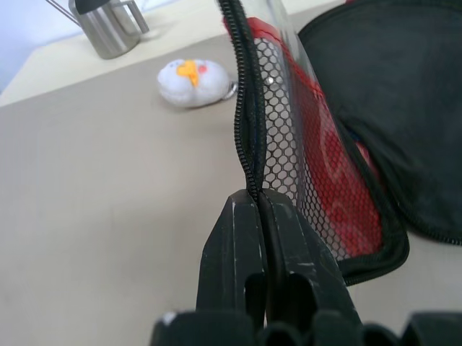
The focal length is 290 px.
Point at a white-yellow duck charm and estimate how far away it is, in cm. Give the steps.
Pixel: (190, 83)
Opposite edges: (197, 60), (197, 107)
Size in the image = 107 - 60 = 47 px
Actual size ~ 4.7 cm
Distance = focal length * actual size / size in the image = 290 * 4.7 / 47 = 29.0 cm
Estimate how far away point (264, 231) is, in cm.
7.2
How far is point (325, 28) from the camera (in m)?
0.305
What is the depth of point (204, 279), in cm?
6.1
